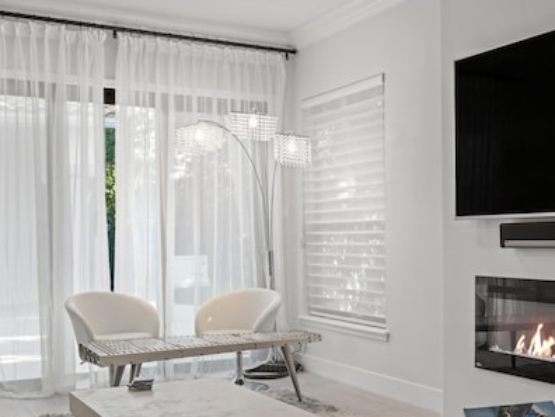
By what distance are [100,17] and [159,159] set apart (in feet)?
3.59

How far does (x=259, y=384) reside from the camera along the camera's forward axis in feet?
18.1

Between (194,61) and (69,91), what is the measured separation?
973 millimetres

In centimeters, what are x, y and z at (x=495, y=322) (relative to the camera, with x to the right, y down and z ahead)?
(113, 59, 389)

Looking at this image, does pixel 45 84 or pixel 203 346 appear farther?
pixel 45 84

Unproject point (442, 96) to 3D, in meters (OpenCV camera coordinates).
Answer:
(0.94, -0.64, 4.37)

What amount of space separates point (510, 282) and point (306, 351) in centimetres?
260

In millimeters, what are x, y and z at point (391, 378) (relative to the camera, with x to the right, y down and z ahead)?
(758, 1129, 5044)

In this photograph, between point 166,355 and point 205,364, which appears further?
point 205,364

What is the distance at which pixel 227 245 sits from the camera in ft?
19.8

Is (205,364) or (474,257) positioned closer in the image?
(474,257)

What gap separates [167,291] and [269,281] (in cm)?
77

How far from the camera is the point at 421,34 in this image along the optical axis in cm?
482

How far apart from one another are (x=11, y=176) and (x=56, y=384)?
143 cm

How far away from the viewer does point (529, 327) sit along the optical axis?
368cm

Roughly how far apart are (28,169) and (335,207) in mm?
2158

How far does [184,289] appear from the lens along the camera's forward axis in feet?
19.4

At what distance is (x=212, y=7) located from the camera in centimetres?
571

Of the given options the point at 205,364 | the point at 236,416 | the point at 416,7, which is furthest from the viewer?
the point at 205,364

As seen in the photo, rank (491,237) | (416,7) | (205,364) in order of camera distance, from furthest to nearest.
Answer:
(205,364)
(416,7)
(491,237)

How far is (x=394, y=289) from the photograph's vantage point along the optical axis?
5.04 meters

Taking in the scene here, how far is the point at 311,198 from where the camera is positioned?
608 centimetres

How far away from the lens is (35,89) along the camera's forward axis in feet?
18.0
